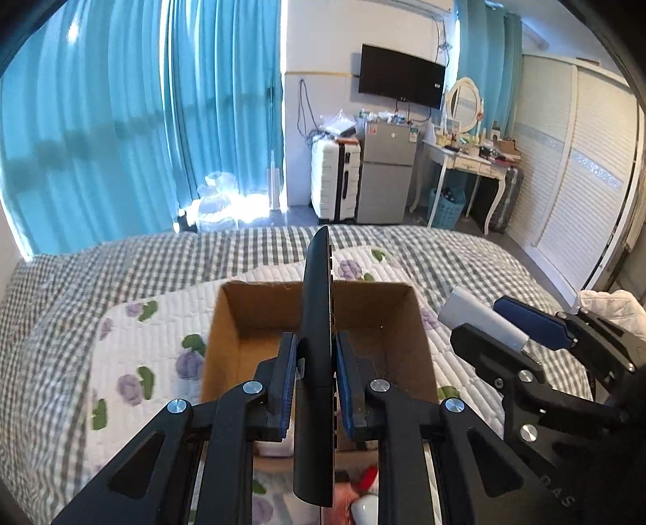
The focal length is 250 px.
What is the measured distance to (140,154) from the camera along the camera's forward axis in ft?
3.699

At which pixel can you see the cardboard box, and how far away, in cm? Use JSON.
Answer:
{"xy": [259, 319], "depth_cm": 31.4}

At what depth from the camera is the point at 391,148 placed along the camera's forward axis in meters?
1.486

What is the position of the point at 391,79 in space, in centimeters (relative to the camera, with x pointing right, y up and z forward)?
(58.7, 149.0, 137.4)

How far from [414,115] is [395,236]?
1785 millimetres

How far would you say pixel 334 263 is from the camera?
42.8 centimetres

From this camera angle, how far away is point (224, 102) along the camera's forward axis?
1498 mm

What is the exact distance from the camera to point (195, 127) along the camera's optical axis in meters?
1.569

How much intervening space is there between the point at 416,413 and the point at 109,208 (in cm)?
142.4

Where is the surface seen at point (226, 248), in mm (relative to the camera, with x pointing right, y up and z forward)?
(-166, 55, 453)

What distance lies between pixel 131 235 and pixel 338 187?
136.9 centimetres

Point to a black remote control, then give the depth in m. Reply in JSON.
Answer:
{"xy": [315, 323], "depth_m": 0.117}

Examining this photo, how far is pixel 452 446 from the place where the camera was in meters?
0.049

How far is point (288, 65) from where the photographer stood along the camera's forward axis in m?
1.331

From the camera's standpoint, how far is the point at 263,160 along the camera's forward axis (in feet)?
6.202

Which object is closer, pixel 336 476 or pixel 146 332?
pixel 336 476

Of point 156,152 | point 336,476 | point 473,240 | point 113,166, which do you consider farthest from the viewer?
point 156,152

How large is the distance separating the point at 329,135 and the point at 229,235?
54.87 inches

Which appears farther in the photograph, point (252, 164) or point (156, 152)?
point (252, 164)
